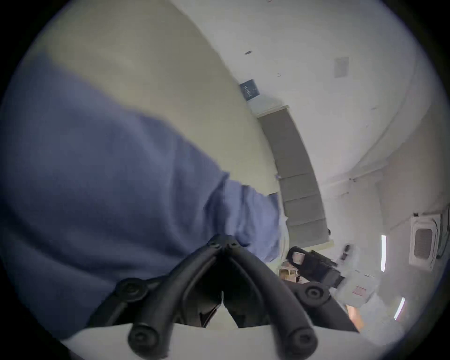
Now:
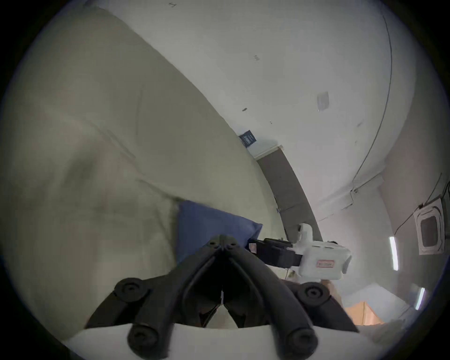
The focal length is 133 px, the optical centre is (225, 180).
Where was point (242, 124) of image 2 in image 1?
[244, 70]
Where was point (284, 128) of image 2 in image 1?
[294, 86]
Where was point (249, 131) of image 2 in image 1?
[251, 81]
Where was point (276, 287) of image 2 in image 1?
on the gripper
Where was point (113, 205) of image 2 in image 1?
moved
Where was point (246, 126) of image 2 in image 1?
[249, 75]
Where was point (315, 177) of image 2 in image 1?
[318, 156]
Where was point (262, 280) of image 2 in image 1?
on the gripper
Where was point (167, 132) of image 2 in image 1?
out of view
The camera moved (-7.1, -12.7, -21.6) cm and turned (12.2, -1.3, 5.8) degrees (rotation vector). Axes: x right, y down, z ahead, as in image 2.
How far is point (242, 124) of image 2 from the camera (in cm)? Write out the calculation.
Same point in image 1: (244, 70)
Lens distortion: too large to triangulate
Depth ≈ 110.2 cm
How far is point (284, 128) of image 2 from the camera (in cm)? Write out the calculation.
Same point in image 1: (294, 86)
Lens distortion: too large to triangulate
Depth ≈ 120.9 cm
